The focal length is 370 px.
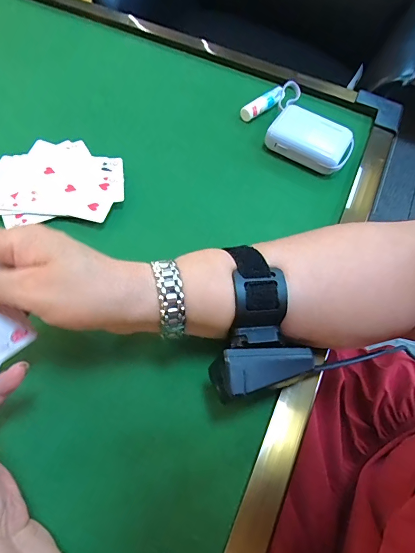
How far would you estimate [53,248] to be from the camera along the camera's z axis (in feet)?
0.727

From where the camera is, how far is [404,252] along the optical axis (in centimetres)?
26.2

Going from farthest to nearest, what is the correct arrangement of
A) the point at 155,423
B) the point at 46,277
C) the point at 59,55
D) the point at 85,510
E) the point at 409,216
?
the point at 409,216, the point at 59,55, the point at 155,423, the point at 85,510, the point at 46,277

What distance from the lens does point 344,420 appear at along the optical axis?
40.8 cm

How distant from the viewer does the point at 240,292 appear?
0.243m

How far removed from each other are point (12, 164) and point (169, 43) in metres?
0.283

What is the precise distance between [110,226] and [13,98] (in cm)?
21.5

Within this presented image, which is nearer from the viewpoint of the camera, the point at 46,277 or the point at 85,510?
the point at 46,277

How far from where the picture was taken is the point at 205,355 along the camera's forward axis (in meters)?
0.286

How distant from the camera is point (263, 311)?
0.243 metres

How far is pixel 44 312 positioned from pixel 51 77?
0.355 meters

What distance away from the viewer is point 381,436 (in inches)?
15.74

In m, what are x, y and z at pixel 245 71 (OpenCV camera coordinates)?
(0.049, -0.267, 0.484)

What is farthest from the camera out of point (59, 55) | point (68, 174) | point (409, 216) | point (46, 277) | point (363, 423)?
point (409, 216)

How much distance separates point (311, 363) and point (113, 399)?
0.487 ft

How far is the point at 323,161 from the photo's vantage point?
1.284 ft

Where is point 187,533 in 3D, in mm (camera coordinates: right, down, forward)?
(-13, 169, 239)

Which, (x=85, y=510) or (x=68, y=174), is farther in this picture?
(x=68, y=174)

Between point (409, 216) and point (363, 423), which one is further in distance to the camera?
point (409, 216)

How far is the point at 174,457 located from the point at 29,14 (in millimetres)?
584

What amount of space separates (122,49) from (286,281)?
40.9 centimetres

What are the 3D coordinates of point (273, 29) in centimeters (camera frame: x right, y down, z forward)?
(17.5, -65.5, 98.5)

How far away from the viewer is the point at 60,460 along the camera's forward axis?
25.1 centimetres
